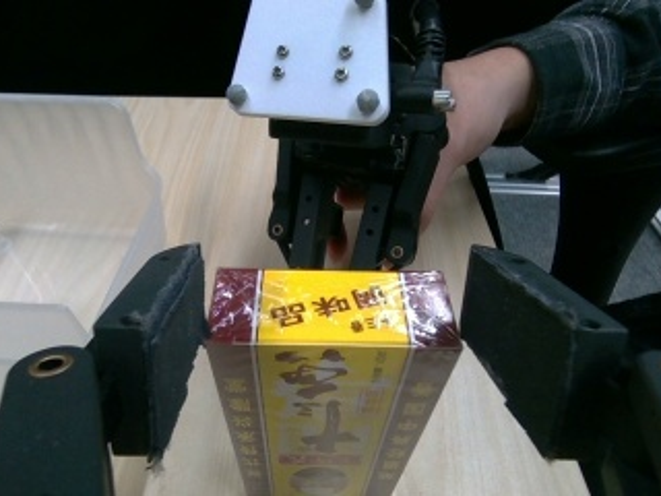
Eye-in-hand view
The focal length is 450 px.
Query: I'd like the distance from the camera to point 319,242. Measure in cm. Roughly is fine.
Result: Somewhere near 20cm.
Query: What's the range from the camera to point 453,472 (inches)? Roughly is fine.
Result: Roughly 8in.
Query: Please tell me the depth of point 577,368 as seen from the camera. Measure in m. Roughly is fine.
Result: It's 0.07m away.
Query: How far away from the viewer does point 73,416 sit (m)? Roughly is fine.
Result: Point 73,416 sits about 0.05m away.
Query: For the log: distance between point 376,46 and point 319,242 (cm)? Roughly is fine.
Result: I'd say 9cm.
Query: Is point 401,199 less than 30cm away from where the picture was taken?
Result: yes
